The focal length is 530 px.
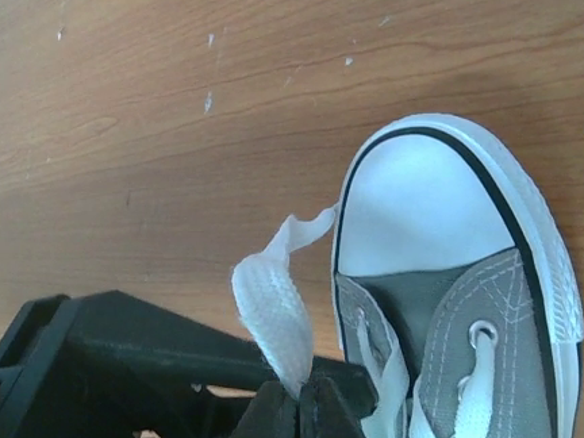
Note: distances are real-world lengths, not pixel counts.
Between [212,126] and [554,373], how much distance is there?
0.733ft

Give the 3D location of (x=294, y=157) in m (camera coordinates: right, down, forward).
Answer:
(0.001, -0.031, 0.271)

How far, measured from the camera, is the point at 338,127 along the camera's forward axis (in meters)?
0.253

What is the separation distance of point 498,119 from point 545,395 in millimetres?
103

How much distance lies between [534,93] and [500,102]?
1.3cm

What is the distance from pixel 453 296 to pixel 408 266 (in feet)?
0.064

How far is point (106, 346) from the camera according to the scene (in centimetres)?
13.5

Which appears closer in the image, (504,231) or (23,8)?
(504,231)

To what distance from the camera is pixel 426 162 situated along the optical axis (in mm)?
177

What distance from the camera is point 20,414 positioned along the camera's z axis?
119 millimetres

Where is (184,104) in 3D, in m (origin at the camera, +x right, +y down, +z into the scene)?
(-0.067, -0.072, 0.332)

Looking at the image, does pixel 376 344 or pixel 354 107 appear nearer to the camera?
pixel 376 344

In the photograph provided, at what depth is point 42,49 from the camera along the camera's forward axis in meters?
0.472

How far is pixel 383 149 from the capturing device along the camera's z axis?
18.9 cm

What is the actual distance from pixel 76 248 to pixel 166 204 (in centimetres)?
11.7

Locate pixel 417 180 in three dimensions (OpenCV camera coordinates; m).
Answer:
(0.042, -0.013, 0.178)

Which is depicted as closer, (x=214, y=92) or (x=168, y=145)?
(x=214, y=92)

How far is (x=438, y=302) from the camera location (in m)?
0.164

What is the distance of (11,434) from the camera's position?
4.54 inches

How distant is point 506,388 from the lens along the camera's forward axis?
0.152m

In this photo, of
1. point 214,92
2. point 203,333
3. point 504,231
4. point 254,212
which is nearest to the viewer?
point 203,333

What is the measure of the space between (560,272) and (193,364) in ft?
0.379

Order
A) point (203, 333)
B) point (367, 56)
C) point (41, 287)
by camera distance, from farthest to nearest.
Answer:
point (41, 287) → point (367, 56) → point (203, 333)
